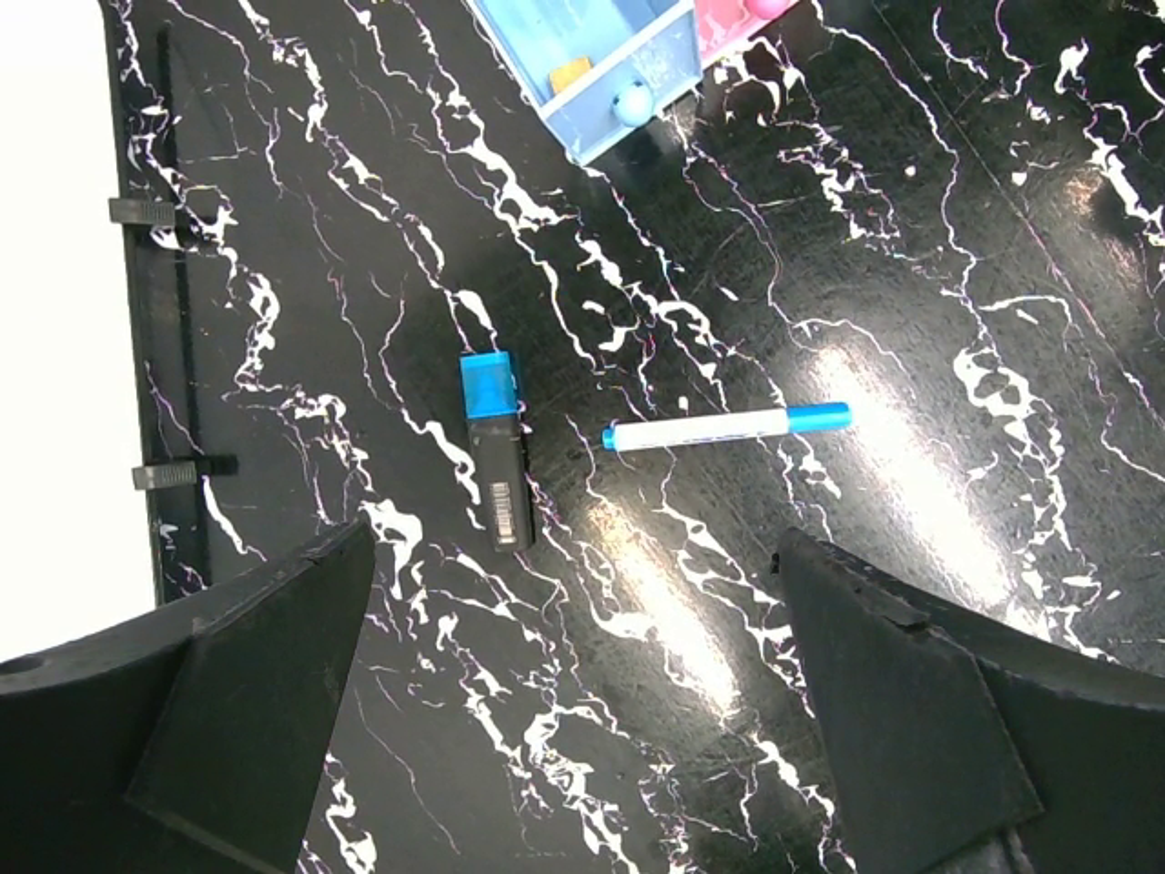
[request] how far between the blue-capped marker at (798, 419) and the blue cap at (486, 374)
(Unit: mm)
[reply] 160
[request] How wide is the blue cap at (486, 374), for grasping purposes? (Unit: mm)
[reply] 27
